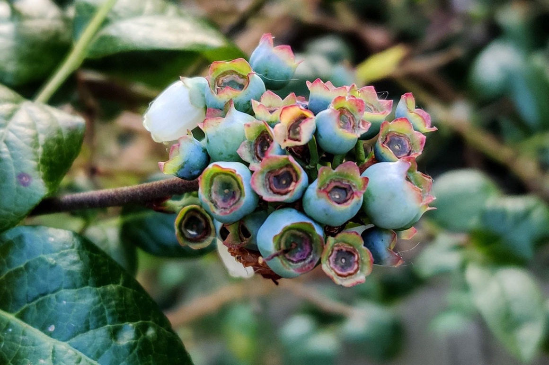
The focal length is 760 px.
Q: What distance separates the unripe blueberry seen at [396, 194] from the blueberry cluster seen at [292, 168]? Roughly is fine. Write numbers in words.
A: fourteen millimetres
Q: Depth to the unripe blueberry seen at [396, 194], please. Roughly is fine. Write numbers in words.
A: ninety-six millimetres
Q: Kindly provide the distance between the berry stem seen at [115, 196] and the dark calyx center seen at [225, 191]. Roughly is fine. Write numbers in words.
A: twenty-three millimetres
Q: I'm trying to figure out how much farther back the spot at pixel [113, 232] is than the blueberry cluster seen at [292, 168]. Any idea? Roughly is fine. Write numbers in words.
A: sixty millimetres
Q: For this image, determine the depth of the berry stem seen at [115, 196]. Roughly is fine. Write numbers in words.
A: one hundred thirteen millimetres
Q: How far apart are the spot at pixel [113, 232] and the spot at pixel [215, 201] in real space, point to point? Roughly is fine. Write numbers in words.
A: sixty-four millimetres
Q: Where along the depth axis is the dark calyx center seen at [225, 191], counting from the camera? Roughly is fine. Write numbers in words.
A: ninety-seven millimetres
